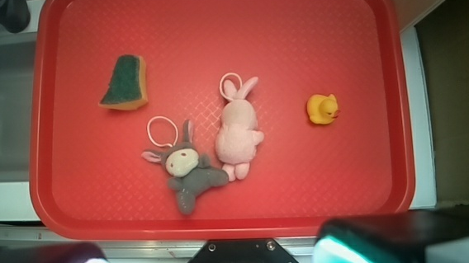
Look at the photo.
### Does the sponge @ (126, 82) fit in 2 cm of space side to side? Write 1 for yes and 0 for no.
0

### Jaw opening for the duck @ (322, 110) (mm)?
32 mm

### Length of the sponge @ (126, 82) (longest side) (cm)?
5.8 cm

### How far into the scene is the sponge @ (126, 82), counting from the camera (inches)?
10.5 in

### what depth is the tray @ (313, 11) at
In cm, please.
30.6 cm

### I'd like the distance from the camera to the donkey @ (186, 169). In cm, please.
27.1 cm

